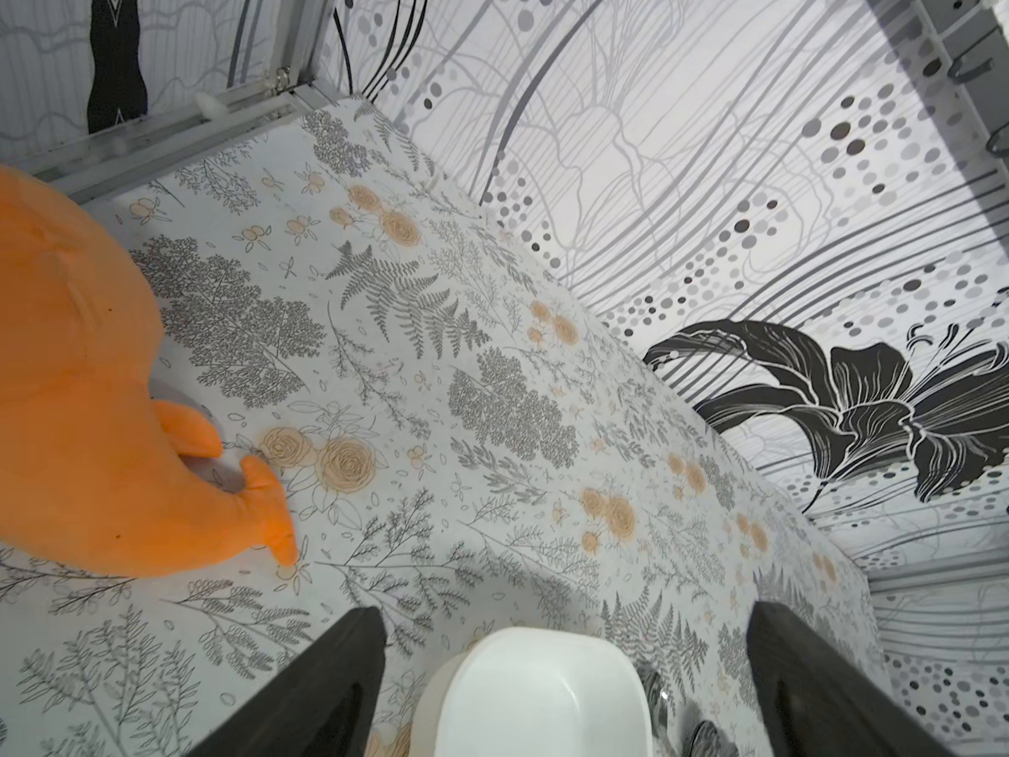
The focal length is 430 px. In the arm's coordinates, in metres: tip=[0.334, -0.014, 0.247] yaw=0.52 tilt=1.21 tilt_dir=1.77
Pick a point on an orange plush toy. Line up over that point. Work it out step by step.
Orange plush toy: at (70, 479)
Where the gripper would land: (298, 676)
Gap right in the picture: about -0.121 m
Gap up in the picture: about 0.060 m
Picture right, in the arm's axes = (cos(yaw), sin(yaw)) = (cos(0.52), sin(0.52)) = (0.868, 0.497)
Picture up, in the arm's axes = (-sin(yaw), cos(yaw)) = (-0.497, 0.868)
Move = gap right * picture right + gap up * picture up = -0.121 * (0.868, 0.497) + 0.060 * (-0.497, 0.868) = (-0.135, -0.008) m
New position = tip + move = (0.334, -0.014) + (-0.135, -0.008) = (0.199, -0.022) m
Distance to move = sqrt((-0.135)^2 + (-0.008)^2) = 0.135 m
Lined up before moving (within 0.02 m)? 0.135 >= 0.02, so no
